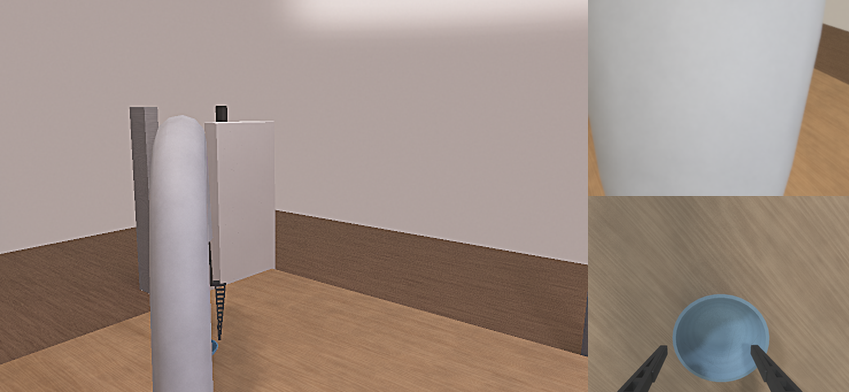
**Question:** Tell me the distance from the viewpoint to the point at [789, 272]. Measure in centimetres. A rough figure will do. Return JSON.
**Answer:** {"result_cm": 15}

**Question:** I need the actual distance from the point at [689, 302] to the bowl located at [719, 337], not the on-screen one. Measure in centimetres. A rough figure will do. Return JSON.
**Answer:** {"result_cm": 5}

**Question:** Which object lies further away from the lens, the point at [702, 387] or the point at [647, 265]? Return JSON.
**Answer:** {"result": "point at [702, 387]"}

**Question:** How far does the bowl located at [719, 337] lie from the point of view of this shot, in centimetres? A rough figure will do. Return JSON.
**Answer:** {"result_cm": 16}

**Question:** How far is it from the point at [789, 272] over to the point at [702, 387], in centimetres? A rough figure will do. Return JSON.
**Answer:** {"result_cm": 15}

